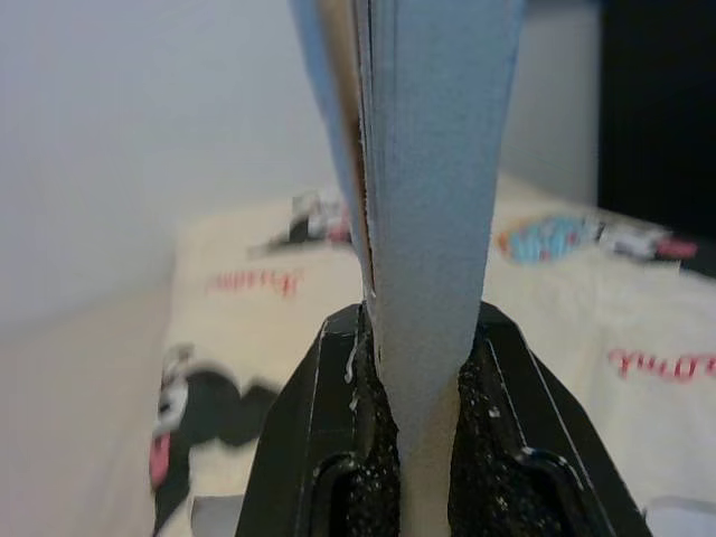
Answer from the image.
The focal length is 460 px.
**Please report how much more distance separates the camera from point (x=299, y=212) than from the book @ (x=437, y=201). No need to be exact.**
It's 750mm deeper.

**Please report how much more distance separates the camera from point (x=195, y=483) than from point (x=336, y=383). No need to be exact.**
It's 272mm deeper.

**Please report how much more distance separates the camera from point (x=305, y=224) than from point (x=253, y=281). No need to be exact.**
It's 144mm deeper.

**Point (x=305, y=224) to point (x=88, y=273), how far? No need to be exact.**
My estimate is 392mm.

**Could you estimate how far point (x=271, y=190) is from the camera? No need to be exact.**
It's 846mm away.

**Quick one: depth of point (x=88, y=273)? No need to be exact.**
About 796mm.

